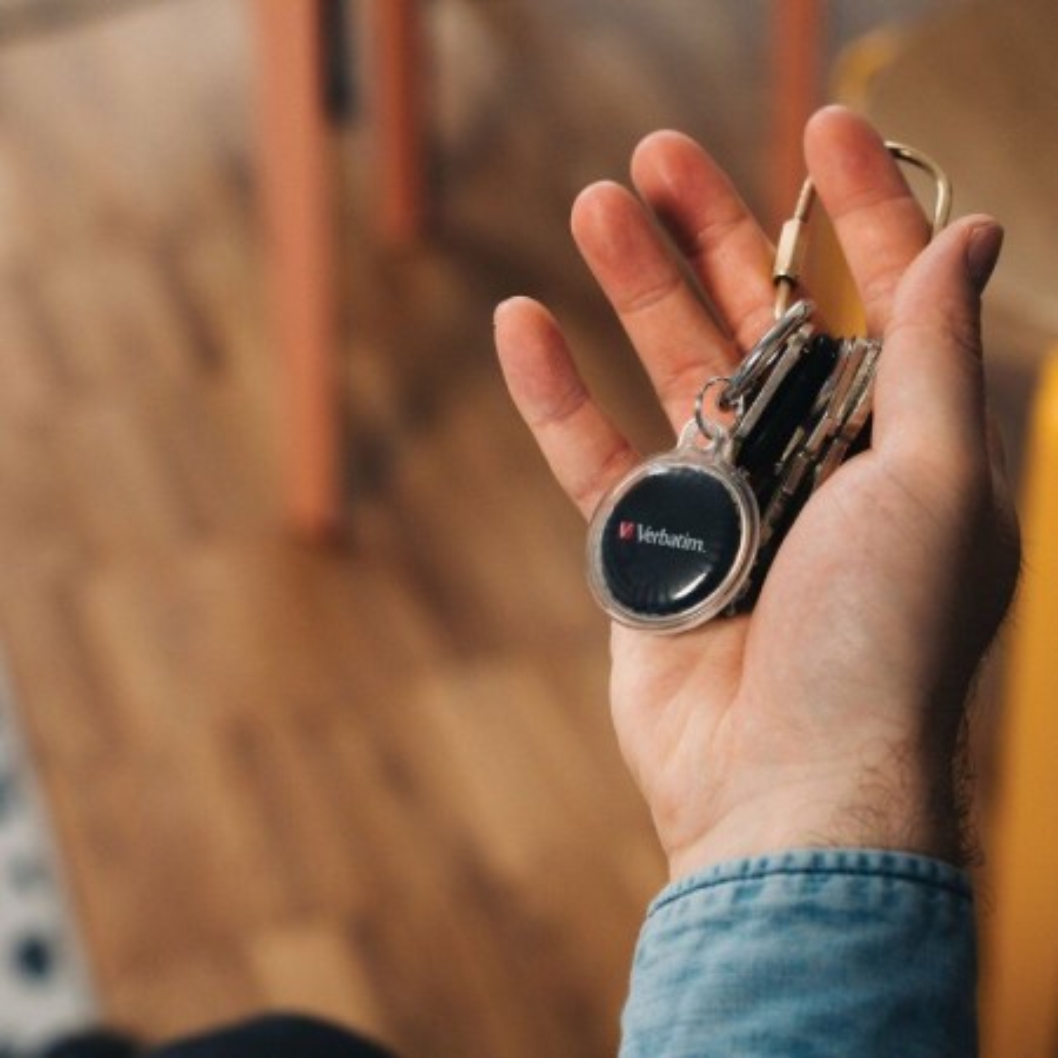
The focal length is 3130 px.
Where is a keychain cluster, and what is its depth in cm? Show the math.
Position in the image: (739, 464)
Endpoints: (631, 624), (936, 168)
Size in the image = sqrt((936 - 631)^2 + (624 - 168)^2) = 549 px
Actual size ≈ 10.9 cm
Distance = focal length * actual size / size in the image = 3130 * 10.9 / 549 = 62.1 cm
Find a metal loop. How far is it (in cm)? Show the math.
Position in the image: (802, 215)
Endpoints: (772, 271), (939, 165)
Size in the image = sqrt((939 - 772)^2 + (271 - 165)^2) = 198 px
Actual size ≈ 4.0 cm
Distance = focal length * actual size / size in the image = 3130 * 4.0 / 198 = 63.2 cm
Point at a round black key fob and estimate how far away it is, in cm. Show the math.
Position in the image: (673, 541)
Endpoints: (621, 621), (725, 445)
Size in the image = sqrt((725 - 621)^2 + (621 - 445)^2) = 204 px
Actual size ≈ 4.1 cm
Distance = focal length * actual size / size in the image = 3130 * 4.1 / 204 = 62.9 cm
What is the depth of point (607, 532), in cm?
63.1
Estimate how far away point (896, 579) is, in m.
0.59
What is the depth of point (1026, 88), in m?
0.81
